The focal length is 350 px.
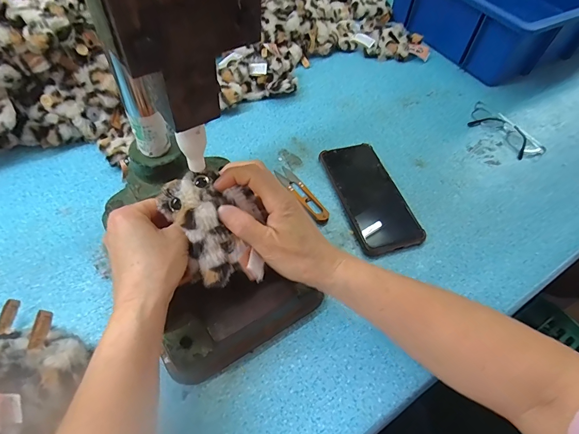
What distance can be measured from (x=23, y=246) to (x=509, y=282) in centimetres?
53.5

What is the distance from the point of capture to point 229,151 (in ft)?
1.592

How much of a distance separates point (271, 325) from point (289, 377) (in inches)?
1.92

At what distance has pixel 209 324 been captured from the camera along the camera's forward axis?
0.981ft

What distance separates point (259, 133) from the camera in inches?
19.98

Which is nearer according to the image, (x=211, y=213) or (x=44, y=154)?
(x=211, y=213)

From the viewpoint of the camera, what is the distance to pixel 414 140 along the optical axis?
20.58 inches

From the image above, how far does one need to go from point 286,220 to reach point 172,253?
91 millimetres

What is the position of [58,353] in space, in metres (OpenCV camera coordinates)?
(-0.176, 0.104, 0.265)

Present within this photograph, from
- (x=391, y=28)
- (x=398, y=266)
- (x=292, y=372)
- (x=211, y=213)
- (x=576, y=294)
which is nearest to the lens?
(x=211, y=213)

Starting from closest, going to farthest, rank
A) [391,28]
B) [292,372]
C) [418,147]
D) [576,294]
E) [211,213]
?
[211,213] < [292,372] < [418,147] < [391,28] < [576,294]

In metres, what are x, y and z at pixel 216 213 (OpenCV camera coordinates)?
(-0.058, -0.003, 0.279)

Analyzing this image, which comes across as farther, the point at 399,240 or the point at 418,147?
the point at 418,147

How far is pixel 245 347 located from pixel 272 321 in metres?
0.033

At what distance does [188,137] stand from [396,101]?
0.437 m

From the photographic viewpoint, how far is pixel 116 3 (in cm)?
14.8

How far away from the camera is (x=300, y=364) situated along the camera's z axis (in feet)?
1.065

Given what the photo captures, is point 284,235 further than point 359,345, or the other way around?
point 359,345

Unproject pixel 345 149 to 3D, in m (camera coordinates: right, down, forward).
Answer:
(0.077, -0.094, 0.482)

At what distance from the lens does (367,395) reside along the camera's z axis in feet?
1.026

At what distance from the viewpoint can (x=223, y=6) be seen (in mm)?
175

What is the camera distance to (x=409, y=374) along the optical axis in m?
0.326

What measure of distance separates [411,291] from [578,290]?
0.953 meters
